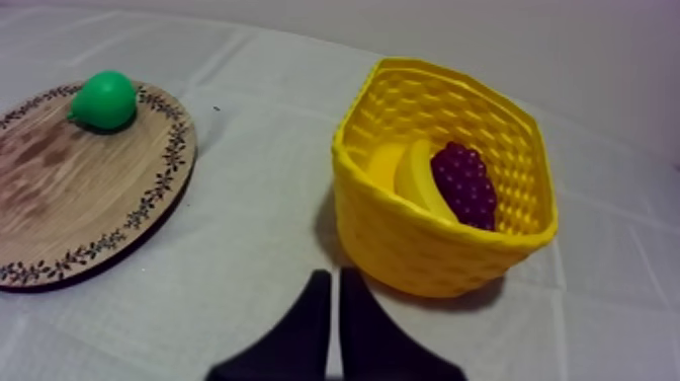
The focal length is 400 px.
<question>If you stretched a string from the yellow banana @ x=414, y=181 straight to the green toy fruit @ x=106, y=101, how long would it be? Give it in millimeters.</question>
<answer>324 mm</answer>
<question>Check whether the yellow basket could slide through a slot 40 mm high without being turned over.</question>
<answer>No</answer>
